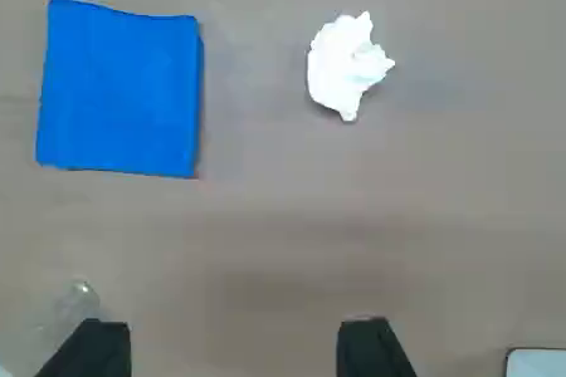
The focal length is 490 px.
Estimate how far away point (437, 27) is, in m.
0.562
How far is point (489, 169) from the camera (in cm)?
57.8
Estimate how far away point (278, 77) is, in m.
0.572
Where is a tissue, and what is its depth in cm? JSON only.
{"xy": [346, 64], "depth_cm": 55.1}
